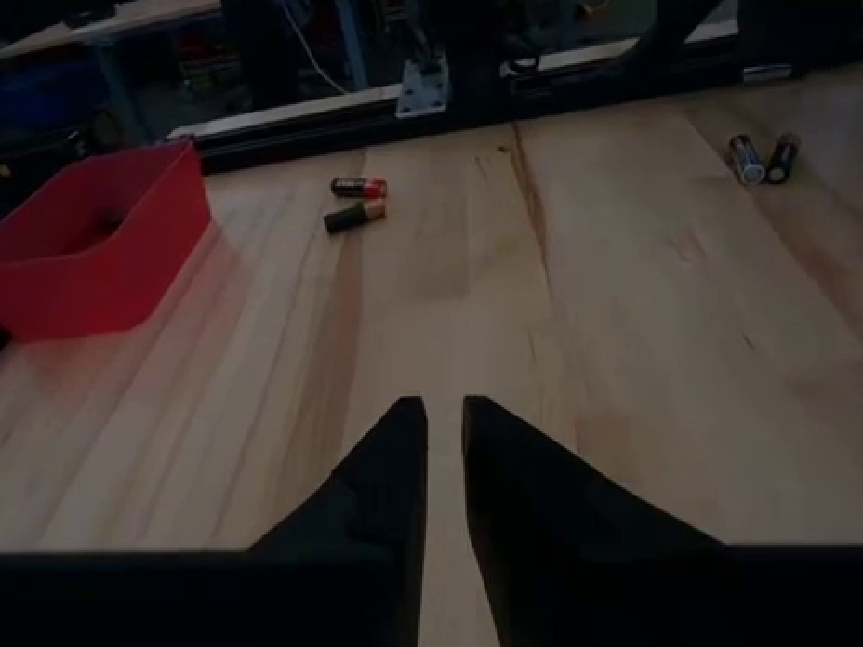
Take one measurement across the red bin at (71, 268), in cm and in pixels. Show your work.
Physical span ≈ 19.2 cm
Edge pixels: (5, 326), (198, 165)
Apparent span = √((198 − 5)² + (326 − 165)²) = 251 px
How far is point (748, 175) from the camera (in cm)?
40.0
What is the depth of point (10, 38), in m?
3.150
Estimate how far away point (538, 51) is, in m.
0.563
